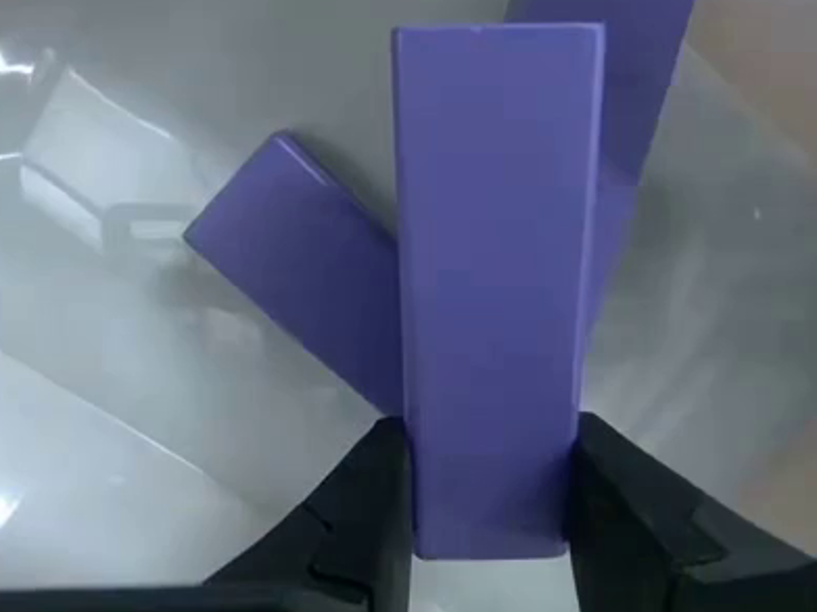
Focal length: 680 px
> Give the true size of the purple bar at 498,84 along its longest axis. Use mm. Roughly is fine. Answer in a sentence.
The real-world length of the purple bar at 498,84 comes to approximately 70 mm.
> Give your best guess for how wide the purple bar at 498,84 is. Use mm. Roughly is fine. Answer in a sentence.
A grasp on the purple bar at 498,84 requires a jaw opening of about 23 mm.
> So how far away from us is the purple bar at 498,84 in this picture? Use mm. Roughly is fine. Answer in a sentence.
The purple bar at 498,84 appears at a camera distance of 77 mm.
